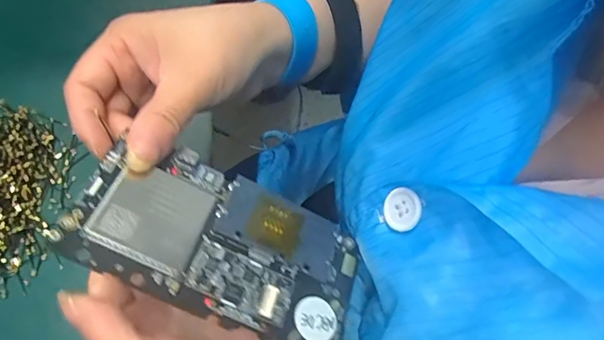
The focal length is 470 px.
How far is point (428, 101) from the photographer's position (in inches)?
8.64

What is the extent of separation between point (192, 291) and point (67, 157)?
0.597 ft

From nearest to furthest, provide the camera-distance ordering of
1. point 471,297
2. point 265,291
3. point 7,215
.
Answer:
point 471,297, point 265,291, point 7,215

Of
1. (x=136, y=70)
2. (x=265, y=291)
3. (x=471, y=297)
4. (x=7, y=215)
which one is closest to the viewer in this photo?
(x=471, y=297)

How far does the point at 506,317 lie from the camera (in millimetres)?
163

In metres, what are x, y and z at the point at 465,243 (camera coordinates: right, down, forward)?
(0.066, 0.030, 0.188)

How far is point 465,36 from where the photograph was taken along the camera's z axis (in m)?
0.209

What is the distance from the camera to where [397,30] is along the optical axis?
0.780 ft

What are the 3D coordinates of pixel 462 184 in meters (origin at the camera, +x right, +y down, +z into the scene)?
(0.068, 0.006, 0.197)

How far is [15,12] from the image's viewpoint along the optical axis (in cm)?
35.0

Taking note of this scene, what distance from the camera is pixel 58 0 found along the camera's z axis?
360 millimetres

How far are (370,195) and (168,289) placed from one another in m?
0.104

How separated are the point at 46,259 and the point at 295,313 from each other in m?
0.184

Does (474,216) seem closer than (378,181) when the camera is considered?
Yes

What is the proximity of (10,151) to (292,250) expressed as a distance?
0.218 metres

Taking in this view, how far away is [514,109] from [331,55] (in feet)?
0.397

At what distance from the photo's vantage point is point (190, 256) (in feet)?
0.638

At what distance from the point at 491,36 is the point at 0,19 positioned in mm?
345

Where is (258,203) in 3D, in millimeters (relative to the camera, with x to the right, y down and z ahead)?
(-20, 16, 217)

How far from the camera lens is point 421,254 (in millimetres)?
199

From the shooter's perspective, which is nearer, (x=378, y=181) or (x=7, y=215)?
(x=378, y=181)

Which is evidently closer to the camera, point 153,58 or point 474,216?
point 474,216

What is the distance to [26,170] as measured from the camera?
1.003 feet
